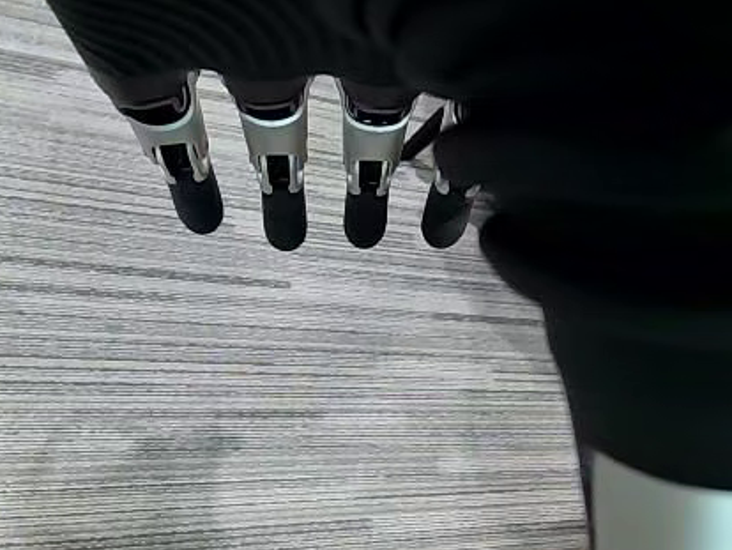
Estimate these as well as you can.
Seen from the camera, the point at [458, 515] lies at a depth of 60.5 cm.
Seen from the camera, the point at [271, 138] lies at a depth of 16.0 cm.
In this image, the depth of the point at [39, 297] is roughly 52.7 cm.
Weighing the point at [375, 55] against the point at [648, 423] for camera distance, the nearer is the point at [648, 423].
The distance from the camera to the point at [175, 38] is 8.4 cm.
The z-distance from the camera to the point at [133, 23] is 8.2 cm.
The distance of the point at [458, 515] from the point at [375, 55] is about 61.1 cm.
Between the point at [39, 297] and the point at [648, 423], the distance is 58.5 cm.
